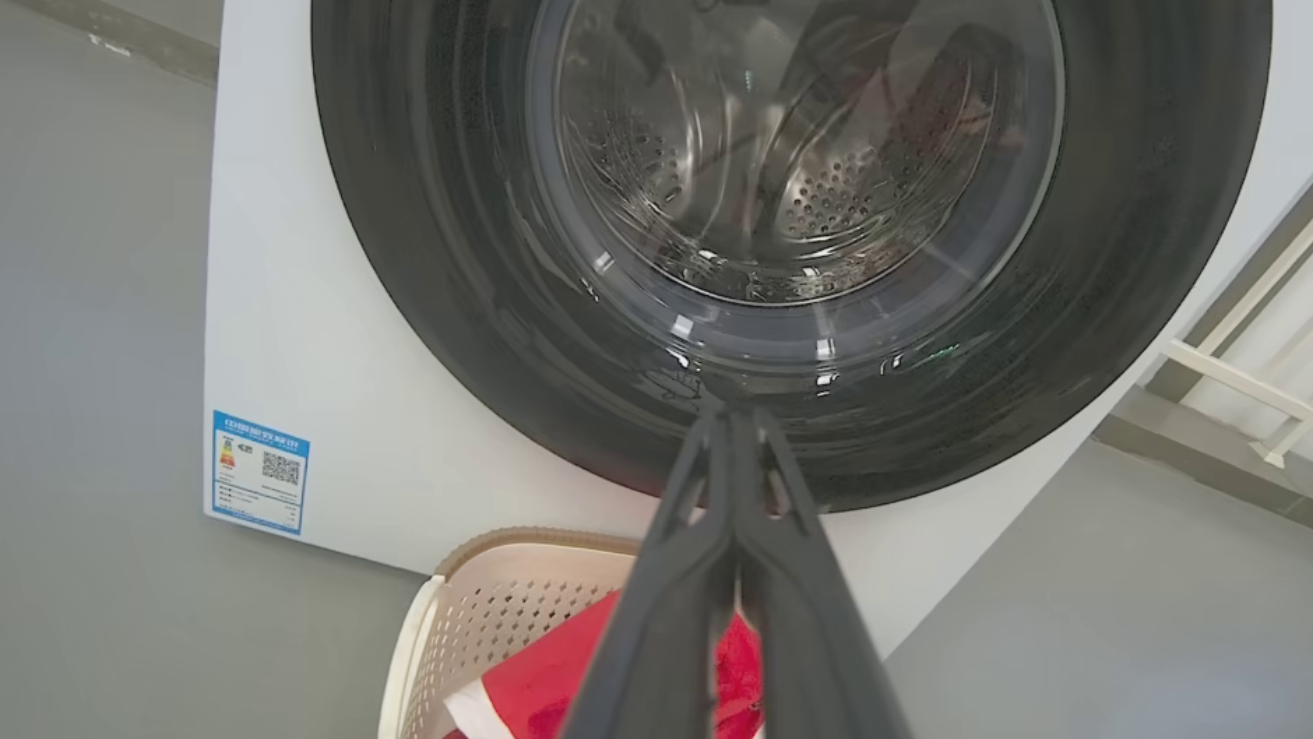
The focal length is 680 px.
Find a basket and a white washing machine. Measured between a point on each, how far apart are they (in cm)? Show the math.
Basket: at (523, 576), depth ~ 47.4 cm
White washing machine: at (815, 118), depth ~ 38.7 cm
Difference in the image plane ~ 35.7 cm
Depth difference = 47.4 - 38.7 = 8.7 cm
Straight-line distance = sqrt(difference in the image plane**2 + depth difference**2) = sqrt(35.7**2 + 8.7**2) = 36.7 cm
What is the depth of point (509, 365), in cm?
39.2
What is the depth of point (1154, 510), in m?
1.215
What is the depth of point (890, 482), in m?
0.429
